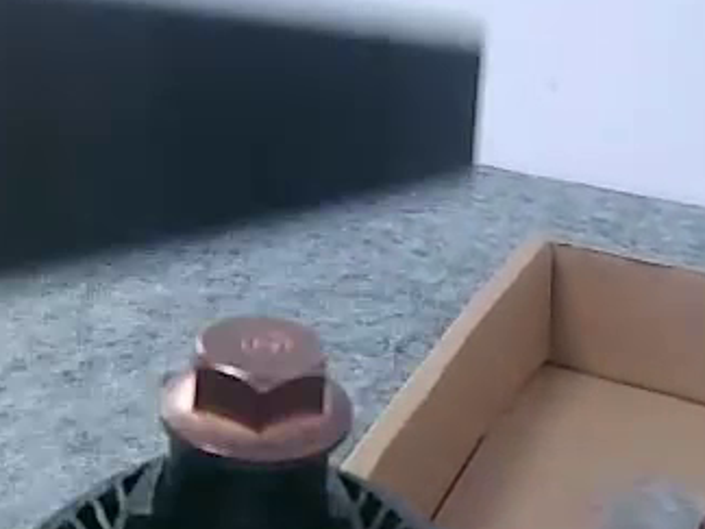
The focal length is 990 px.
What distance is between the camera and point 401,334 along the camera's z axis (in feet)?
1.002

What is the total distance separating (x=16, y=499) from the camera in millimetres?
233

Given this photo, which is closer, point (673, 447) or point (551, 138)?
point (673, 447)

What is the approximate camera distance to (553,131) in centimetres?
43.1

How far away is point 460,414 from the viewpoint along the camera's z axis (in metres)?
0.232

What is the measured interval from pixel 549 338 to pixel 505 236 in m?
0.091

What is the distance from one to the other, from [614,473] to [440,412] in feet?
0.186

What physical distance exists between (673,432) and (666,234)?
135 millimetres

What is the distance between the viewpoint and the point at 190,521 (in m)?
0.106

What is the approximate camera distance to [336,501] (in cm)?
11.1

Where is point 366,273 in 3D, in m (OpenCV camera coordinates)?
(0.005, 0.003, 0.340)

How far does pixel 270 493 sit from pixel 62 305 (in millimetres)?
226

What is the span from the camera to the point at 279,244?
35.6 centimetres

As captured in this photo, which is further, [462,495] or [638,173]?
[638,173]

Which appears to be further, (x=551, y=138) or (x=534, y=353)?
(x=551, y=138)

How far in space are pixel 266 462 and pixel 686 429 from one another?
190mm

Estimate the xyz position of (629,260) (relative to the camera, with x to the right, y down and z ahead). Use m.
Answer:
(0.074, -0.001, 0.271)

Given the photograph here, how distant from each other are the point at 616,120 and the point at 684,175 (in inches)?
1.37

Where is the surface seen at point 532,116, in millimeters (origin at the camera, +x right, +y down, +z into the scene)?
(77, -64, 433)

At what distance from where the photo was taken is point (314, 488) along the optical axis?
106 millimetres

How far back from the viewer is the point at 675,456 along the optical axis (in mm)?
254
